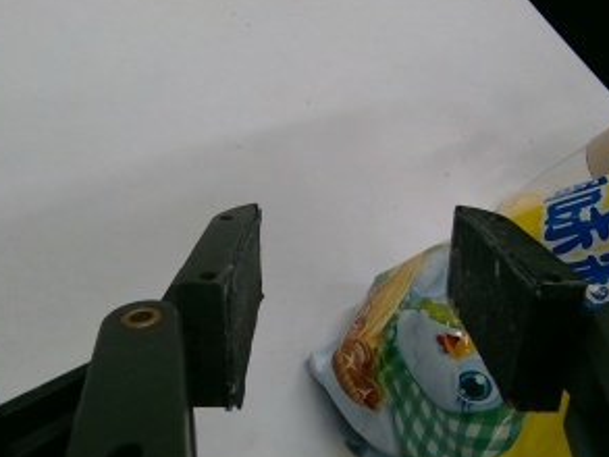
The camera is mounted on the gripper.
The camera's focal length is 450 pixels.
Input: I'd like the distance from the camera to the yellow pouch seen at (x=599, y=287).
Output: About 13.0 cm
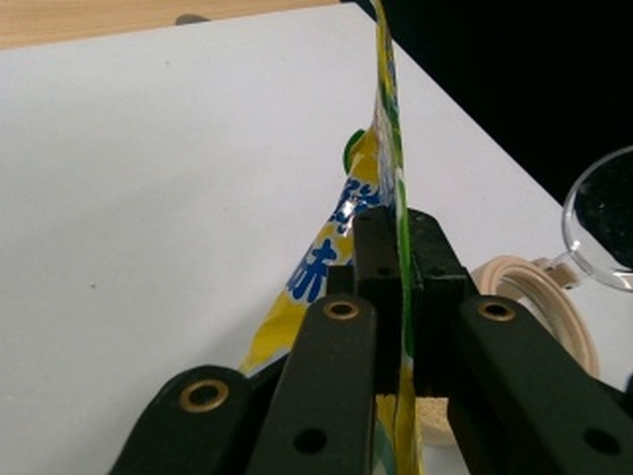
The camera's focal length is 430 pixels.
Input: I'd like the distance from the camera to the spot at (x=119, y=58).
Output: About 29.5 cm
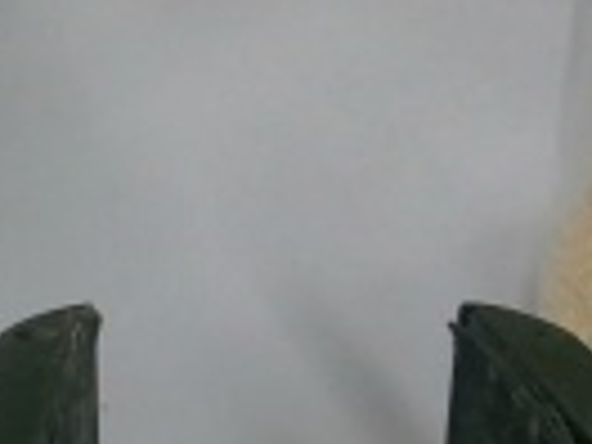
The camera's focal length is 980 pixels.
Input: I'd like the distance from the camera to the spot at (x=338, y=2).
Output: About 22.6 cm
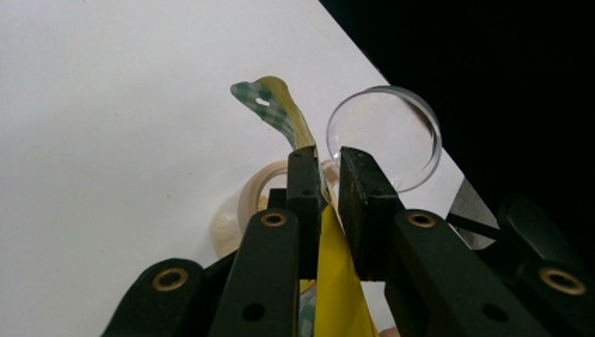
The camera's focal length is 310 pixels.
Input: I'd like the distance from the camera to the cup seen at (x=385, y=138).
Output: About 21.8 cm
